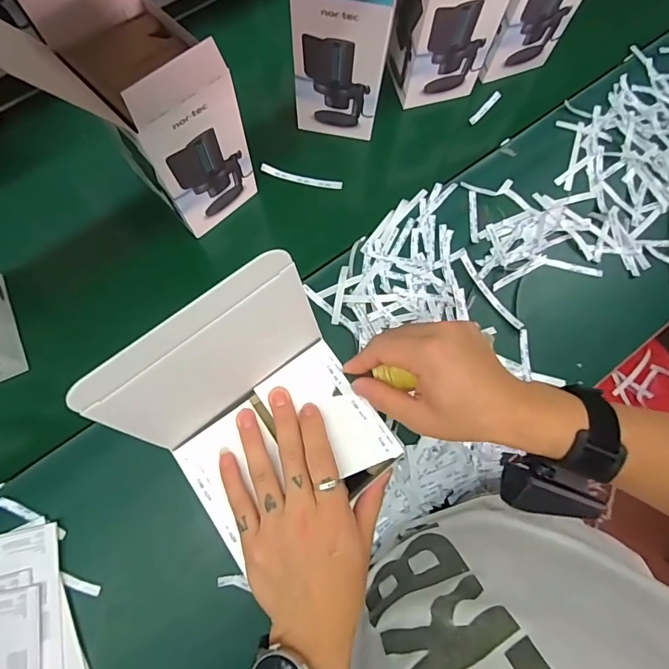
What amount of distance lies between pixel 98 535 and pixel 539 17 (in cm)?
90.2

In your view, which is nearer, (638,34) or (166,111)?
(166,111)

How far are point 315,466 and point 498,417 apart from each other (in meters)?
0.133

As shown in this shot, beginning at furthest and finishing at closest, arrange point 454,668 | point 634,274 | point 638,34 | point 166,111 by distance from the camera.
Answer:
point 638,34 > point 634,274 > point 166,111 > point 454,668

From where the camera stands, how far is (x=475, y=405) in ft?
1.037

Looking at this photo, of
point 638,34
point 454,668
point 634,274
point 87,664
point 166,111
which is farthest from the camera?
point 638,34

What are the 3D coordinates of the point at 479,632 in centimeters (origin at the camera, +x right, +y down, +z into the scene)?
(9.5, 19.3, 31.3)

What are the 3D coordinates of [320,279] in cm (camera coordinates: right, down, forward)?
(-1.9, -8.0, 62.9)

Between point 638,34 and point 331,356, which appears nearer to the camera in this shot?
point 331,356

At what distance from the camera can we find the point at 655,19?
78.5 centimetres

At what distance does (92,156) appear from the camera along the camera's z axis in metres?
0.784

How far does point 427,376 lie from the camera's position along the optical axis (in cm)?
32.0

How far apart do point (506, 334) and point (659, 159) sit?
1.262 ft

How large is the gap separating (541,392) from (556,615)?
0.459ft

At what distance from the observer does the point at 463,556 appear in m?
0.393

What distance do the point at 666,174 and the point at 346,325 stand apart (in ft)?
1.801

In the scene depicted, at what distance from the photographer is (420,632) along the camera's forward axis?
0.351 meters

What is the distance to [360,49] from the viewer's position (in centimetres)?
52.1

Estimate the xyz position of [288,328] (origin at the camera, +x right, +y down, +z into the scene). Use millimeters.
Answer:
(-37, -6, 368)

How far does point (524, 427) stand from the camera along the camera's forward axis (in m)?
0.316

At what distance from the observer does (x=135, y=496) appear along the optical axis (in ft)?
1.931

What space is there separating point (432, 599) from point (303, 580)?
112 millimetres
